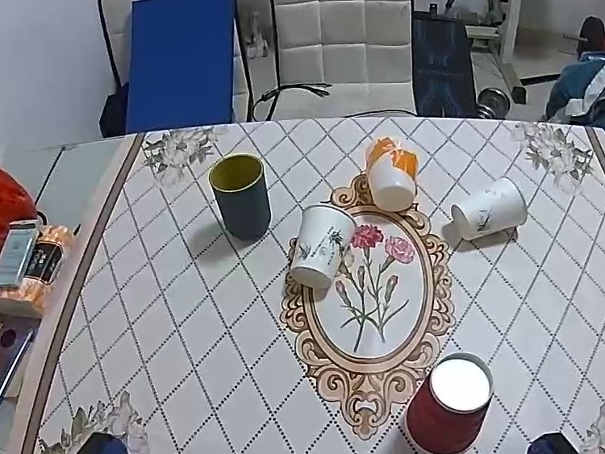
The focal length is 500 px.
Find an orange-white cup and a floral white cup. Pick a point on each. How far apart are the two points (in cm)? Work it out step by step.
Orange-white cup: at (390, 165), depth ~ 65.8 cm
Floral white cup: at (327, 231), depth ~ 60.5 cm
Difference across the image ~ 13.1 cm
Depth difference = 65.8 - 60.5 = 5.3 cm
Total distance = sqrt(difference across the image**2 + depth difference**2) = sqrt(13.1**2 + 5.3**2) = 14.1 cm
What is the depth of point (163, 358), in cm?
58.9
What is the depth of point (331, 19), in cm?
125.5
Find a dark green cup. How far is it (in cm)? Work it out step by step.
Location: (238, 180)
Edge pixels: (232, 155), (250, 241)
Apparent span = sqrt((250 - 232)**2 + (241 - 155)**2) = 88 px
Real span ~ 12.0 cm
Distance = focal length * real span / apparent span = 500 * 12.0 / 88 = 68.2 cm
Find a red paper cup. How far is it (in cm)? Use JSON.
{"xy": [448, 406], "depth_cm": 42.6}
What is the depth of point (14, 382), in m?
0.576
